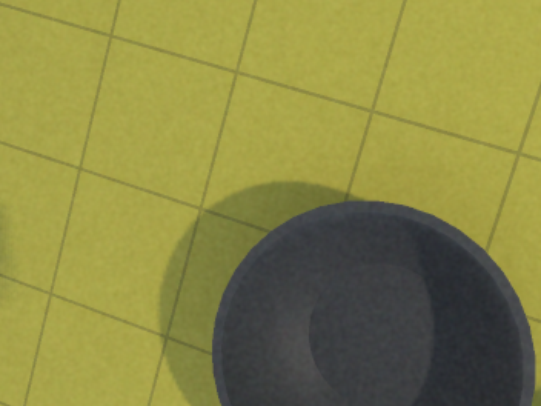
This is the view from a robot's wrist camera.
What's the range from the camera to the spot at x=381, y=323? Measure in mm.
216 millimetres.
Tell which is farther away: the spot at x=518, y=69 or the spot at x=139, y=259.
The spot at x=139, y=259.
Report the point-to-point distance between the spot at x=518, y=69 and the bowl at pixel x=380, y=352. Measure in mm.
98 millimetres.
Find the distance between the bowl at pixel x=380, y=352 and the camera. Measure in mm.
217 millimetres.
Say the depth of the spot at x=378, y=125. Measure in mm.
217 millimetres.
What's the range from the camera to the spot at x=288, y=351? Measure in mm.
221 millimetres.
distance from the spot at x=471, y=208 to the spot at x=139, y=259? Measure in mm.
115 millimetres.
